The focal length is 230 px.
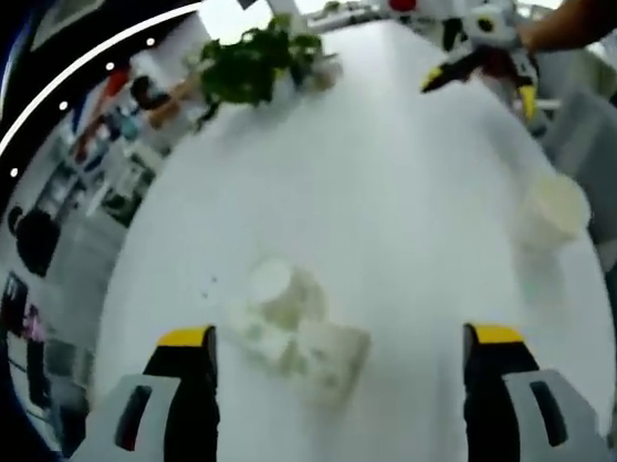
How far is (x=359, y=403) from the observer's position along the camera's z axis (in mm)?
196

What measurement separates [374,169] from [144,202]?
0.861 m

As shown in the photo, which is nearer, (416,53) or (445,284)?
(445,284)

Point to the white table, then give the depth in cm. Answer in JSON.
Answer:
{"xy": [398, 209], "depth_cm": 30.5}

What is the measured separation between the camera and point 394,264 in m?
0.267

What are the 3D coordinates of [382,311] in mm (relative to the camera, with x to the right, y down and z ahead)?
(81, 90, 244)

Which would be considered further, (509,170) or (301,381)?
(509,170)

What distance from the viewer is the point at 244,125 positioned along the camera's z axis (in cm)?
69.6

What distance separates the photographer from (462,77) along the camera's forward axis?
0.782 ft

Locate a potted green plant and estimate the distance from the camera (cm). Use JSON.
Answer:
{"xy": [246, 61], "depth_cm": 45.5}

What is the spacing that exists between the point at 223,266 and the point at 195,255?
0.323ft

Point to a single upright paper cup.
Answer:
[553,206]

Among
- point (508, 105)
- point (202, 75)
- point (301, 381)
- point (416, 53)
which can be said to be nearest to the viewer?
point (301, 381)

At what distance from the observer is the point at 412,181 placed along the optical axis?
1.049 feet

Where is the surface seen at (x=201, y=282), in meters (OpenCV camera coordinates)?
(-0.193, 0.092, 0.387)

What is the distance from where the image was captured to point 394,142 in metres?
0.380

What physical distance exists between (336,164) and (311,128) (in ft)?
0.538

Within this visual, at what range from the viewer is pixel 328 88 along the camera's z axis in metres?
0.616

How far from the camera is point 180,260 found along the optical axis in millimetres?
450

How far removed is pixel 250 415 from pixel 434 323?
0.253m
